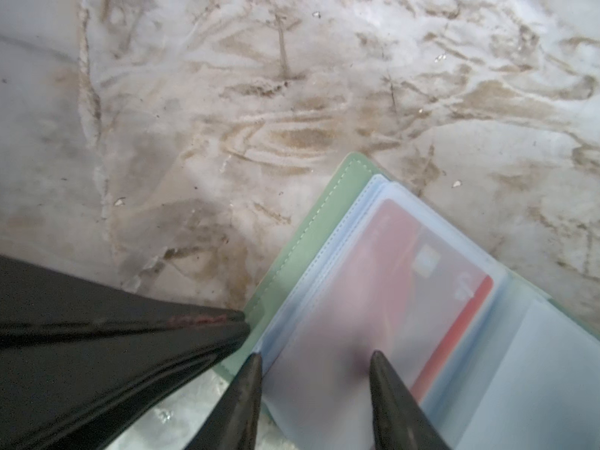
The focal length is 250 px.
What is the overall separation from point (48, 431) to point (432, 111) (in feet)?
0.500

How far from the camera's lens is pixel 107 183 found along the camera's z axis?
4.78 inches

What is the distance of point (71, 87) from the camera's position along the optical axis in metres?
0.128

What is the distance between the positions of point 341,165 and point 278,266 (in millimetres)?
51

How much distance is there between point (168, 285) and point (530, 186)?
16.8cm

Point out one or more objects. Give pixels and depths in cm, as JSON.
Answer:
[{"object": "pale mint-green booklet-style card holder", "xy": [313, 241], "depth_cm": 10.7}, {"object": "facing sleeve", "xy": [546, 370], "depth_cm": 9.1}, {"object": "red plastic card", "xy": [457, 311], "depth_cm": 9.4}]

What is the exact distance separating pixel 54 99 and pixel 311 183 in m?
0.128

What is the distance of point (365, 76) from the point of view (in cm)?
11.9

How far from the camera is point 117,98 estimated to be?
0.126 m

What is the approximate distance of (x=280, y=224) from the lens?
0.373ft

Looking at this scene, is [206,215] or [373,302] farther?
[206,215]

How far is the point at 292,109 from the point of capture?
0.391 ft

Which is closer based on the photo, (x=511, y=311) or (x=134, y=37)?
(x=511, y=311)

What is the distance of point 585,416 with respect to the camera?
8.9 cm

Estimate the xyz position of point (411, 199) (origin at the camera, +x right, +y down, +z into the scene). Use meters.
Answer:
(0.047, -0.010, 0.102)

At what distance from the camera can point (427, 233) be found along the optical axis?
9.8 cm

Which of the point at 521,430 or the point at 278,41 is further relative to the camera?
the point at 278,41

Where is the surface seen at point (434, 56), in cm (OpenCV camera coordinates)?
(6.6, -7.7, 11.7)
